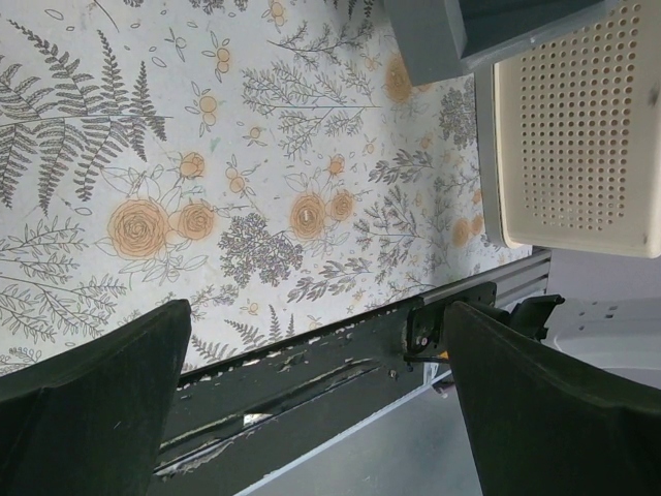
please estimate depth for the spot at 477,200
59.0 cm.
I'm wondering how far the spot at 66,398 is from the spot at 43,368.
1.5 cm.
Measured from the camera, is the spot at 43,368 farther than the spot at 454,413?
No.
Based on this photo, what's the distance between the spot at 477,200 and the spot at 86,458?
57.0 cm.
With the spot at 66,398 as zero, what's the depth of the spot at 445,176?
45.2 cm.
